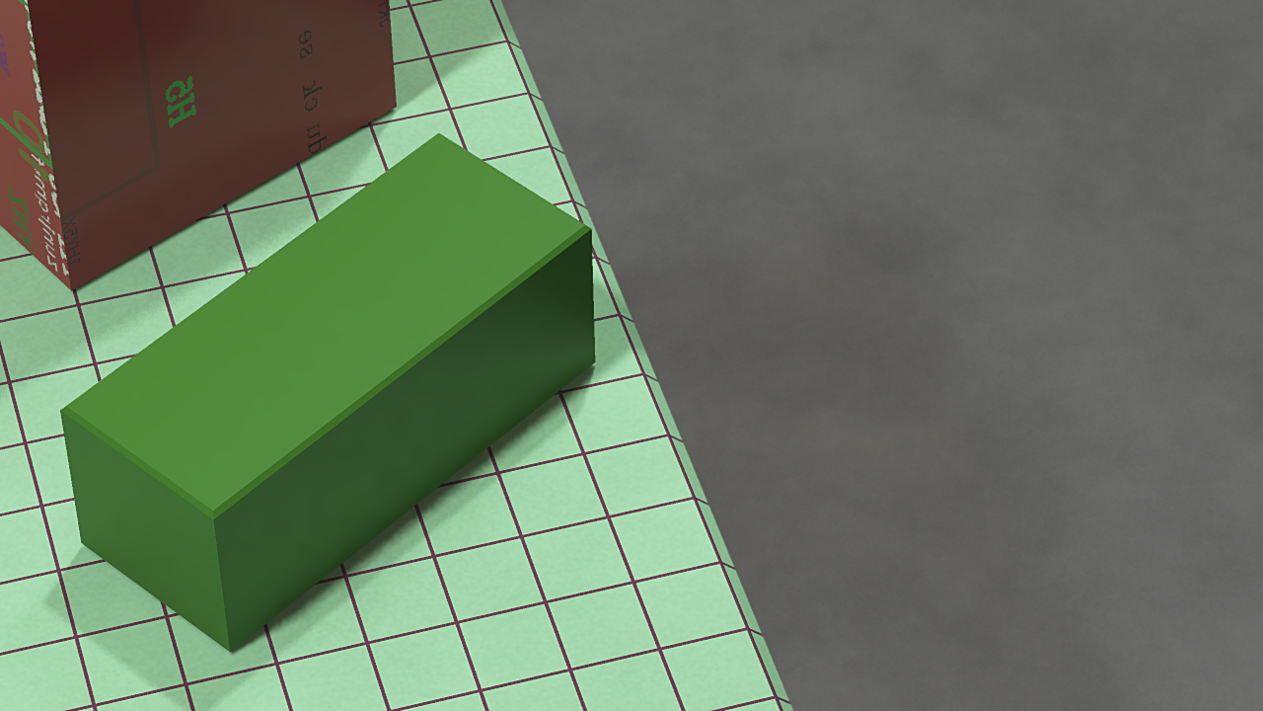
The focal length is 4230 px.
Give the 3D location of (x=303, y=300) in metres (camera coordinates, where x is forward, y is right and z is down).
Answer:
(0.570, -0.044, -0.007)

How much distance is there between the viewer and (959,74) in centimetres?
164.7

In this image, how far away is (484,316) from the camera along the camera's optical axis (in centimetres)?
57.0

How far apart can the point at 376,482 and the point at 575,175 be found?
3.426ft

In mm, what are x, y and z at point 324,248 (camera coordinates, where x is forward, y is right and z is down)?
(577, -42, -15)

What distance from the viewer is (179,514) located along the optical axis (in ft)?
1.80

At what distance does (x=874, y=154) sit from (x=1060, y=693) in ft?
0.89

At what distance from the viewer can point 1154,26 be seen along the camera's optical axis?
1665mm

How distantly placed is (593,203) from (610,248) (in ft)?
0.08

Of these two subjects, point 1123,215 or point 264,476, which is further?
point 1123,215

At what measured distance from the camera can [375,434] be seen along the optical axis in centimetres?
56.3

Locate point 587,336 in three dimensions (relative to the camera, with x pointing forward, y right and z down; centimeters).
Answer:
(59.3, -0.6, -0.3)

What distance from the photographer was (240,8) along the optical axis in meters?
0.60

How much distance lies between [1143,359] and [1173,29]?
0.600 ft

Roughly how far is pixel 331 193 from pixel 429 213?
0.05 meters

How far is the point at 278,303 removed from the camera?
570 millimetres

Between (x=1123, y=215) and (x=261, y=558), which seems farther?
(x=1123, y=215)

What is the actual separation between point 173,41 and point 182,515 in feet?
0.26

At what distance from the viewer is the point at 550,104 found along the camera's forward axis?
163.8cm

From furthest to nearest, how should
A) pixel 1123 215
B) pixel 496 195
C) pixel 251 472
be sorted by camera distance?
pixel 1123 215, pixel 496 195, pixel 251 472

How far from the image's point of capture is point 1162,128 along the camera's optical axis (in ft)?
5.33

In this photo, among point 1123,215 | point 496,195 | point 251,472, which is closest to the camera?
point 251,472
